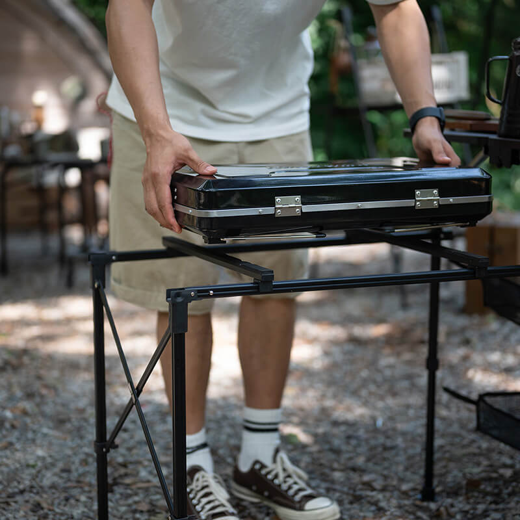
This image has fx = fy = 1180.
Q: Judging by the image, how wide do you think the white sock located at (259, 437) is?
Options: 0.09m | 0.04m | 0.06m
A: 0.09m
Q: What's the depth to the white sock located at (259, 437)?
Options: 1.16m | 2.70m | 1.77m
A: 2.70m
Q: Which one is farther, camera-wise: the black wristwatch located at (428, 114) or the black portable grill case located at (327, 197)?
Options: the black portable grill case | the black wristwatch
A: the black wristwatch
